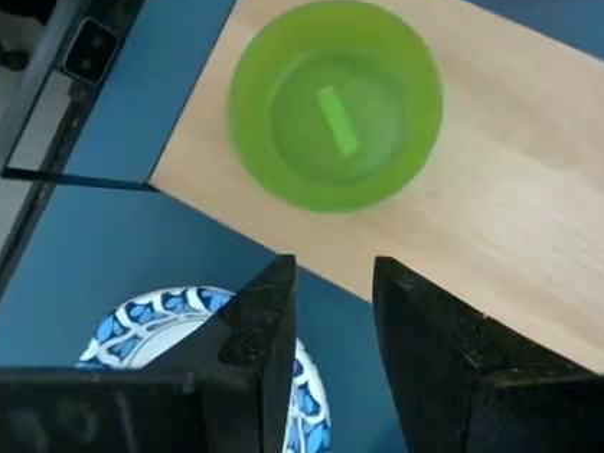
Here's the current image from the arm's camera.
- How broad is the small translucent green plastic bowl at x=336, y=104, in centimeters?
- 12.3cm
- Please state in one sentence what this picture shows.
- The picture shows a black two-fingered gripper above a blue surface and a light wooden board, with a green bowl holding a small green object and a blue-and-white patterned plate nearby.
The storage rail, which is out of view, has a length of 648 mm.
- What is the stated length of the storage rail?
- 648 mm
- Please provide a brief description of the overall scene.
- The view looks down past two black gripper fingers onto a blue surface with a light wooden board on it. A green bowl containing a small green object rests on the board, and a white plate with a blue patterned rim is partly hidden behind the left finger.
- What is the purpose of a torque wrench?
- A torque wrench is used to tighten a fastener to a specified torque.
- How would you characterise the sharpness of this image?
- Slightly soft
